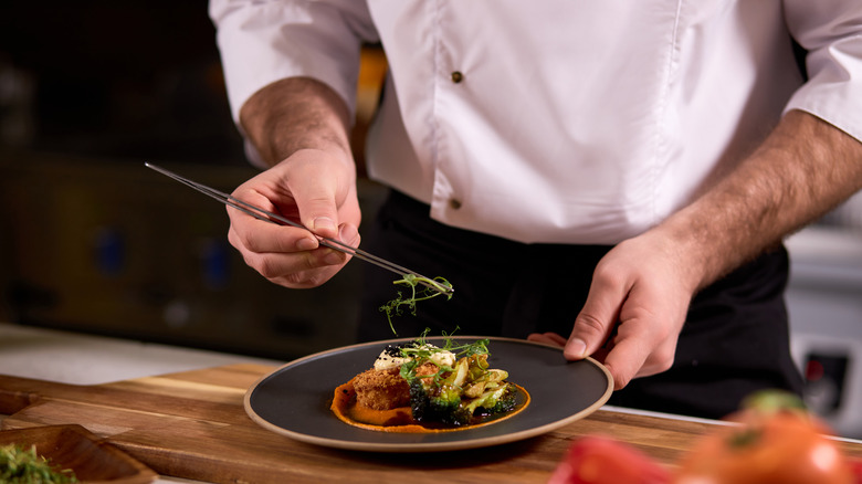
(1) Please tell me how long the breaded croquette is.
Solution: 63mm.
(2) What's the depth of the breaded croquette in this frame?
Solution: 867mm.
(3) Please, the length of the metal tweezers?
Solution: 255mm.
